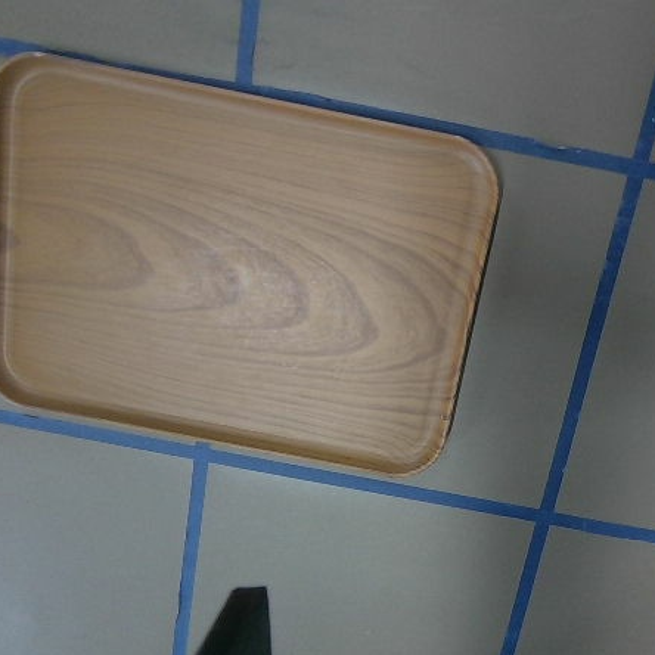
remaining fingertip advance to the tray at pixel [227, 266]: 11.4 inches.
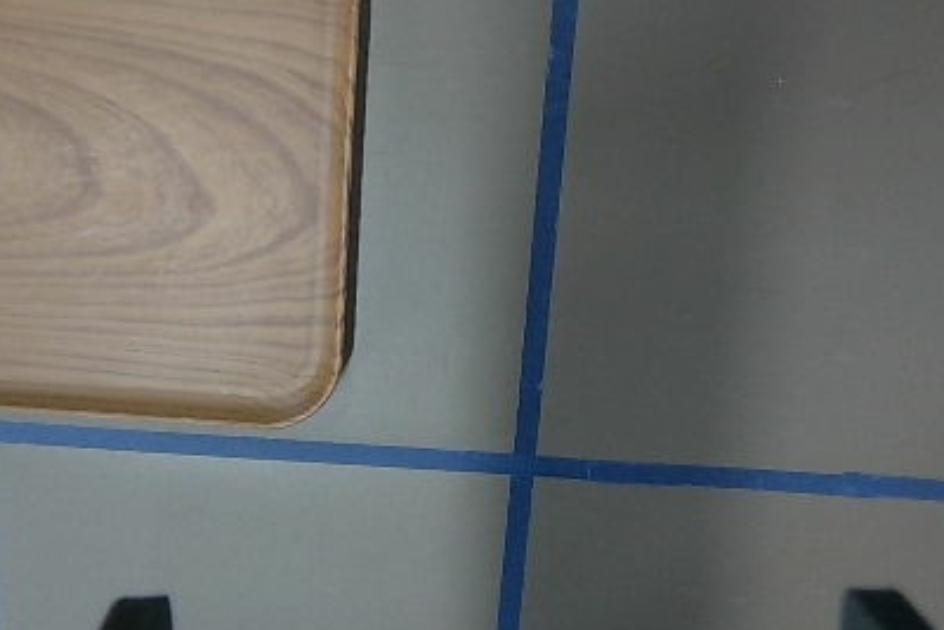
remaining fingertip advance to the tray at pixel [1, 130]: 11.8 inches.
